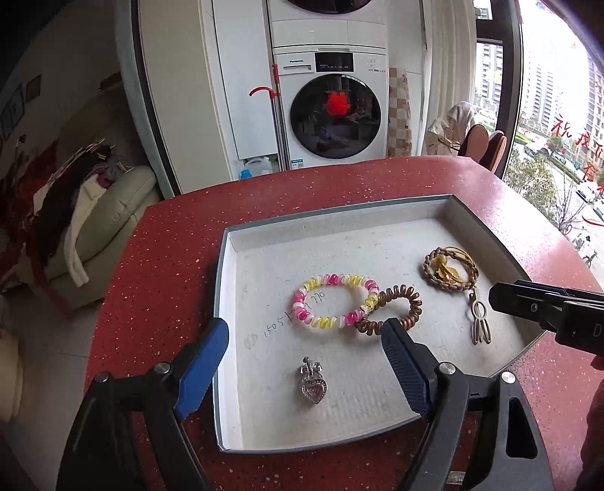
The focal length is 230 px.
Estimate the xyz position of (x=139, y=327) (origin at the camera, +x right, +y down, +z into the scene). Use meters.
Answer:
(-0.178, 0.074, 0.198)

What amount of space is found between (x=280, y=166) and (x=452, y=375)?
124.1cm

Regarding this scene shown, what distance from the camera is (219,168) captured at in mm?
906

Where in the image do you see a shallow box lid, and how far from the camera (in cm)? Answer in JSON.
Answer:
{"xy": [227, 264], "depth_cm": 21.9}

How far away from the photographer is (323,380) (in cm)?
14.7

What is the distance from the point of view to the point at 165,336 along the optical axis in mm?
190

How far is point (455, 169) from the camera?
1.285ft

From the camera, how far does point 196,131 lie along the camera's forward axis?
2.508 feet

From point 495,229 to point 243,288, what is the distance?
351 millimetres

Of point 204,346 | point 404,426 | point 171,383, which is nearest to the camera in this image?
point 171,383

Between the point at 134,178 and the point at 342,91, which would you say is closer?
the point at 134,178

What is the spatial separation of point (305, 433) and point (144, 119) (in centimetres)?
110.5

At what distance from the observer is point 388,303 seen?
0.192 metres

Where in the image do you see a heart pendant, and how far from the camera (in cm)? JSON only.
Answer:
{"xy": [312, 383], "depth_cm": 14.7}

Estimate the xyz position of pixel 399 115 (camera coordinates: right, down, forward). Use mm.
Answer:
(564, -845, 1111)

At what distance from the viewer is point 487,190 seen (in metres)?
0.331

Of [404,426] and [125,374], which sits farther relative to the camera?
[125,374]

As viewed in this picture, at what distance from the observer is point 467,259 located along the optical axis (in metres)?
0.197

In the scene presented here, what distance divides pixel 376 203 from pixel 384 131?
1.175 metres
